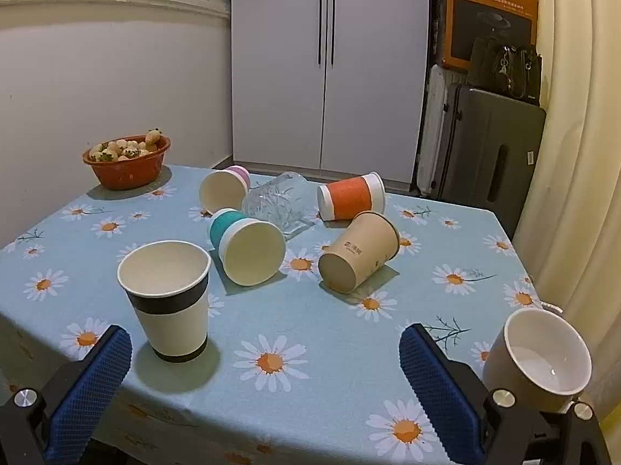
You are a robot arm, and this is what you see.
Reading the picture like a line of English text, which of the teal-sleeved cup seen at (250, 245) or the brown cup seen at (368, 242) would you reach first? The teal-sleeved cup.
In which direction, leftward or rightward from the camera, would a sideways sweep of the brown cup seen at (368, 242) bring it into contact with the teal-sleeved cup seen at (250, 245)? Leftward.
